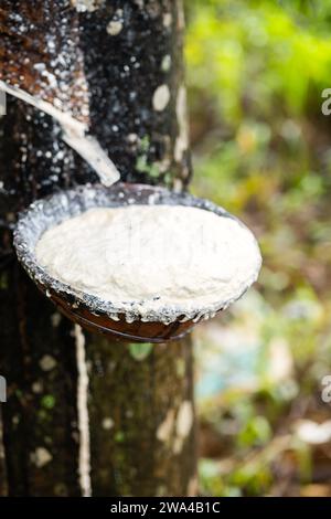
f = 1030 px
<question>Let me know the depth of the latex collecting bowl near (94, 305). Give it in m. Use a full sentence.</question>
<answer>Seen from the camera, the latex collecting bowl near (94, 305) lies at a depth of 0.56 m.</answer>
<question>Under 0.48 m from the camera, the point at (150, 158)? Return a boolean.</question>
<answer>False</answer>
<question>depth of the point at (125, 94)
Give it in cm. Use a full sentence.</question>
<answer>The point at (125, 94) lies at roughly 68 cm from the camera.</answer>
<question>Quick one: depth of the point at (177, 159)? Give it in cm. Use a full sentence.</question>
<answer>Seen from the camera, the point at (177, 159) lies at a depth of 72 cm.</answer>
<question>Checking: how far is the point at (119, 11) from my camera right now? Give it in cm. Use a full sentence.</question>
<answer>In camera coordinates, the point at (119, 11) has a depth of 66 cm.</answer>
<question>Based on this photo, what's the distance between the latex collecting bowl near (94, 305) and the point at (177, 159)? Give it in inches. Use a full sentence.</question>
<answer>From the latex collecting bowl near (94, 305) to the point at (177, 159) it is 8 in.</answer>
